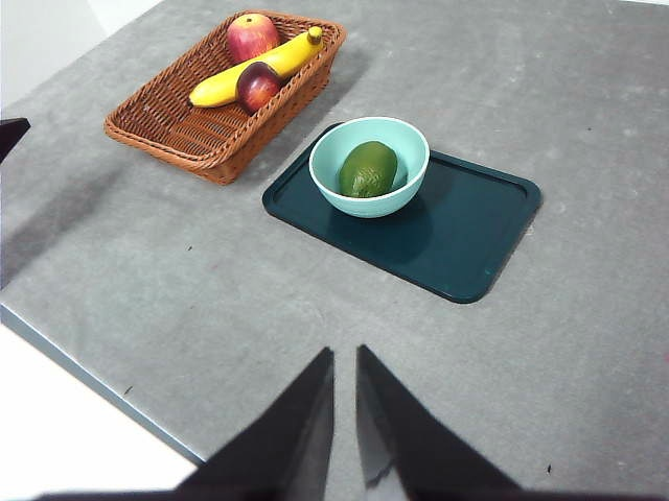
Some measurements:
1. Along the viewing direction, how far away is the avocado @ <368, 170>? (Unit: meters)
0.467 m
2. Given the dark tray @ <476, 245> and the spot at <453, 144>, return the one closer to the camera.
the dark tray @ <476, 245>
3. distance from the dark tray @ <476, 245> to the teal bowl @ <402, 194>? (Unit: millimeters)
87 mm
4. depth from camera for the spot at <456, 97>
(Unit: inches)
23.5 in
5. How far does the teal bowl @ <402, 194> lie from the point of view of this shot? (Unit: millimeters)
438 mm
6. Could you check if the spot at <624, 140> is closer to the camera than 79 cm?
yes
